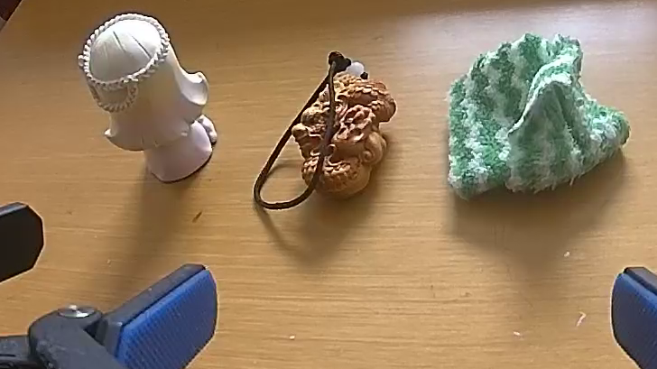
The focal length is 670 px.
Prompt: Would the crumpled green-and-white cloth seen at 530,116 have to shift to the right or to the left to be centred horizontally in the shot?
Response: Left.

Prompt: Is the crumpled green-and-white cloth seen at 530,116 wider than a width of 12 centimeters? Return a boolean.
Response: False

